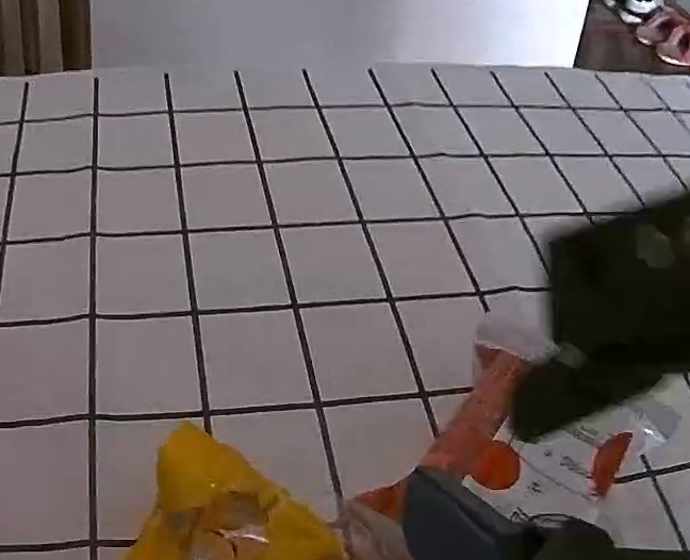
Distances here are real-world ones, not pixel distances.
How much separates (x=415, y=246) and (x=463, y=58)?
36.20 inches

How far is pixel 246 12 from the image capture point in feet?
3.372

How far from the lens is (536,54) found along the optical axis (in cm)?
120.8

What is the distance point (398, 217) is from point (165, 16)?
77.4 centimetres

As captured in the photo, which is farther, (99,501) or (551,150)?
(551,150)

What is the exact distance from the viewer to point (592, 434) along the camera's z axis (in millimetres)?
230

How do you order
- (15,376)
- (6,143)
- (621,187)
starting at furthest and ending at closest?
(621,187) → (6,143) → (15,376)

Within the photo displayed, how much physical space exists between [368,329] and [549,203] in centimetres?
12.5

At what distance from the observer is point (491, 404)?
9.19 inches

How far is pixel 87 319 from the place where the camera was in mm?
273

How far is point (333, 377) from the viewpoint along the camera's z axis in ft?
0.887

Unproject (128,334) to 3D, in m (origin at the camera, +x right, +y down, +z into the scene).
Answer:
(-0.075, 0.019, 0.271)

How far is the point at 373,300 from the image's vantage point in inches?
11.82

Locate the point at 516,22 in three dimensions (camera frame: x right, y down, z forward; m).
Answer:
(0.272, -0.385, 1.156)

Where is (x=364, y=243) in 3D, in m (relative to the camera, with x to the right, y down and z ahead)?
(0.008, -0.015, 0.324)

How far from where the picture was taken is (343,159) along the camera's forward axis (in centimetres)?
36.4

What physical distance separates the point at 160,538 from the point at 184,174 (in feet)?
0.601

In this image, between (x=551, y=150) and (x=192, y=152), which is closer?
(x=192, y=152)

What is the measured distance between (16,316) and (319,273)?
115 mm

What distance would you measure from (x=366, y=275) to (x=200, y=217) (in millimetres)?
72

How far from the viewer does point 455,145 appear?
38.7 cm

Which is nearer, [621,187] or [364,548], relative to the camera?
[364,548]

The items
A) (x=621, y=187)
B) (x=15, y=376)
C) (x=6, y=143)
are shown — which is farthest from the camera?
(x=621, y=187)
